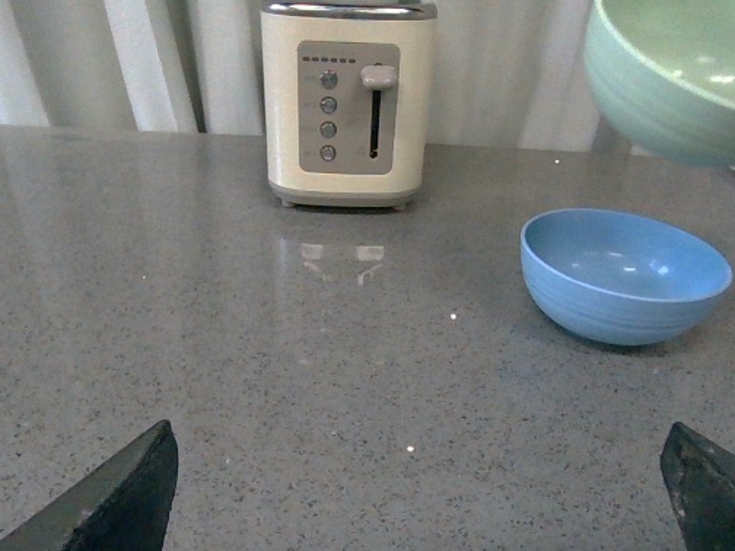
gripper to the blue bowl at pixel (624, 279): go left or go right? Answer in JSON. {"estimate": "right"}
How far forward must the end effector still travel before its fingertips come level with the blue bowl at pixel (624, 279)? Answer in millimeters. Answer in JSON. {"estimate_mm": 331}
